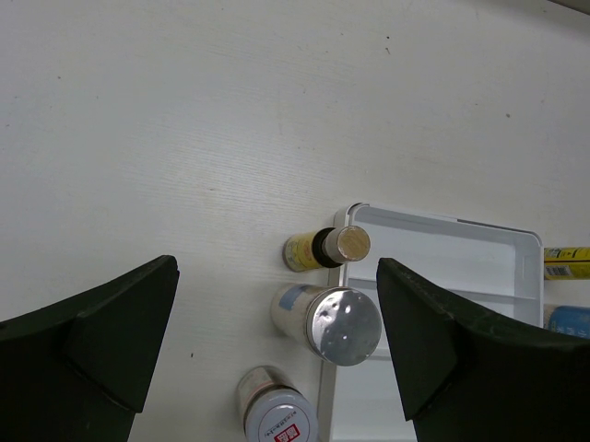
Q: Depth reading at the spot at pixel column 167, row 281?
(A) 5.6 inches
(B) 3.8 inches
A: (A) 5.6 inches
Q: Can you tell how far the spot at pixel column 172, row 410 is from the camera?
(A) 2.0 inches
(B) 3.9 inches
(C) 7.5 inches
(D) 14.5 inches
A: (D) 14.5 inches
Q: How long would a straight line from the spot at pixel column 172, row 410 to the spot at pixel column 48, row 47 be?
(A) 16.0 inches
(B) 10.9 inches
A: (A) 16.0 inches
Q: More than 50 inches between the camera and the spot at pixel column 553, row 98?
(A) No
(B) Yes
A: (A) No
